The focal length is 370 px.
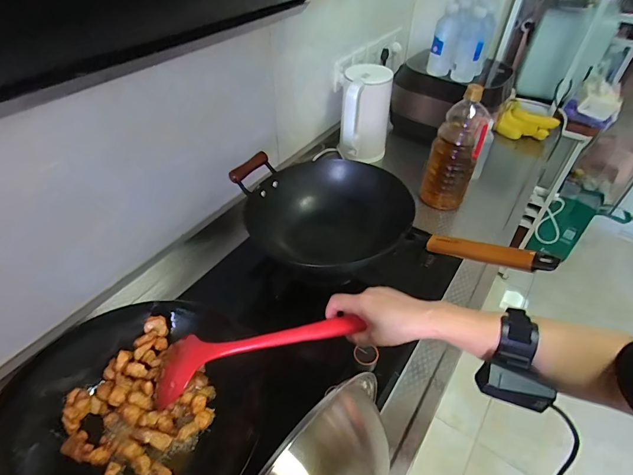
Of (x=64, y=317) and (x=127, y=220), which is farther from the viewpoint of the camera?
(x=127, y=220)

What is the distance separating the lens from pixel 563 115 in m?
1.192

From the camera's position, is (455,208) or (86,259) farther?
(455,208)

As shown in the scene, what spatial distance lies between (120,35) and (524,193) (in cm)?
139.4

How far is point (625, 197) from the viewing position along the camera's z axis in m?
1.626

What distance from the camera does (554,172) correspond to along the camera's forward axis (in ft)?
4.312

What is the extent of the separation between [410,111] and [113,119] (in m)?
0.781

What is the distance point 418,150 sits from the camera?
4.020 feet

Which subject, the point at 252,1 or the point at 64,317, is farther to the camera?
the point at 252,1

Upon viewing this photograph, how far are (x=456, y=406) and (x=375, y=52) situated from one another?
47.35 inches

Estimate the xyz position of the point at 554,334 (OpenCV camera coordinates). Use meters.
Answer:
(0.253, 0.103, 0.393)

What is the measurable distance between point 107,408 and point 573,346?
58.0cm

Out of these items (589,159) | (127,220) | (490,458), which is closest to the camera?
(127,220)

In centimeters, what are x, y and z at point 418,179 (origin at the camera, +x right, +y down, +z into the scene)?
(36.4, -20.7, 131.3)

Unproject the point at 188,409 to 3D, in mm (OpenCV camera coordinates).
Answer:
(-179, 239, 513)

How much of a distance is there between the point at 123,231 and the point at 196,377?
37.6cm

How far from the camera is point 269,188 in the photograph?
2.556ft

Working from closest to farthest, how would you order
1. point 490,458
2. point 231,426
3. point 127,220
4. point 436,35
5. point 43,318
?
point 231,426, point 43,318, point 127,220, point 436,35, point 490,458

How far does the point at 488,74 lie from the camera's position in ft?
3.344

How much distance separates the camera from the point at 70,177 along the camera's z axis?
0.672m

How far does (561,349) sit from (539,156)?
3.383 feet

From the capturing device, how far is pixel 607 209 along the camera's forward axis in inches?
65.25

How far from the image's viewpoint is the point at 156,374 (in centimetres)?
52.4
